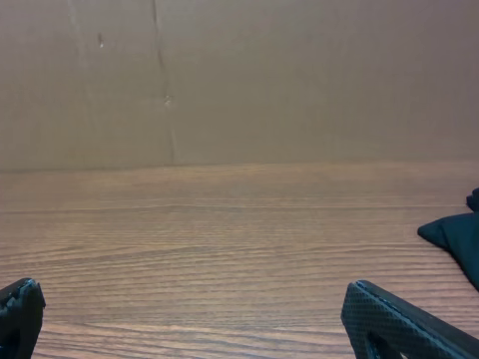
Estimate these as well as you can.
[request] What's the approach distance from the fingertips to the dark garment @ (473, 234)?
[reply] ~22.8 cm.
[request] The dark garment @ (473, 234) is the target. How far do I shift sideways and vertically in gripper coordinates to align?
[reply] Right 31.0 cm, down 13.4 cm.
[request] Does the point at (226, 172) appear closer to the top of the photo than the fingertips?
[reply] Yes.
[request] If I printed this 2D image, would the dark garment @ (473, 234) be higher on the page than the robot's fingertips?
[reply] Yes.
